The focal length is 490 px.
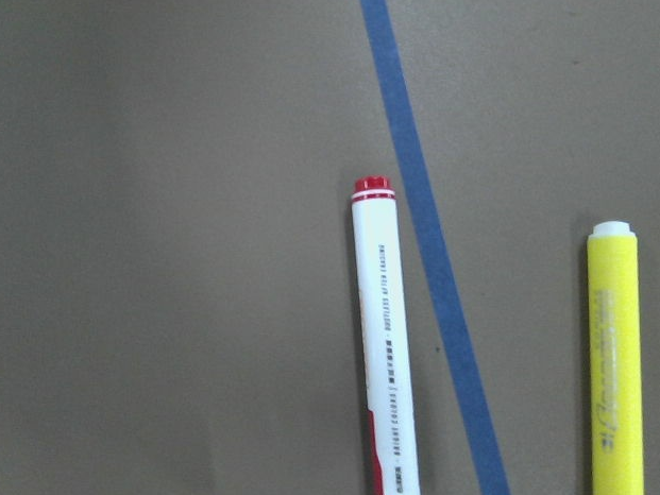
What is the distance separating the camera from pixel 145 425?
0.171 metres

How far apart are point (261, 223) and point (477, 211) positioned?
0.265ft

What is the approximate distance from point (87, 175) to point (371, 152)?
10.6 centimetres

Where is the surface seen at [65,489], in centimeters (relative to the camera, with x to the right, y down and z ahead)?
(-9.1, 8.3, 16.7)

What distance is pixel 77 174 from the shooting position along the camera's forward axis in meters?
0.183

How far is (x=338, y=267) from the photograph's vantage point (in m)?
0.181

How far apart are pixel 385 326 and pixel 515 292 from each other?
0.175 feet

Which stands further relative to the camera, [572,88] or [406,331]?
[572,88]

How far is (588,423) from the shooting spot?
17.6cm

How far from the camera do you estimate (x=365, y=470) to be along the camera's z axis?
0.561 ft

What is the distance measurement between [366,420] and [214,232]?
0.087 meters

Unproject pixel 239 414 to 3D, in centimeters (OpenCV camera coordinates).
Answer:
(-3.2, 5.9, 17.2)

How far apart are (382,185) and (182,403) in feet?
0.340

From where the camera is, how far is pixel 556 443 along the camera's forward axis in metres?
0.175

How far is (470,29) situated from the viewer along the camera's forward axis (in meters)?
0.196

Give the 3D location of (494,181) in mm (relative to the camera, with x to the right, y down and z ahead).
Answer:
(62, -25, 187)

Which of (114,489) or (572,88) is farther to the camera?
(572,88)

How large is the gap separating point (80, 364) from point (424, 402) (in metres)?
0.123

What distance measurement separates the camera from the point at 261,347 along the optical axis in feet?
0.577

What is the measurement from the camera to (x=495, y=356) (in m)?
0.178
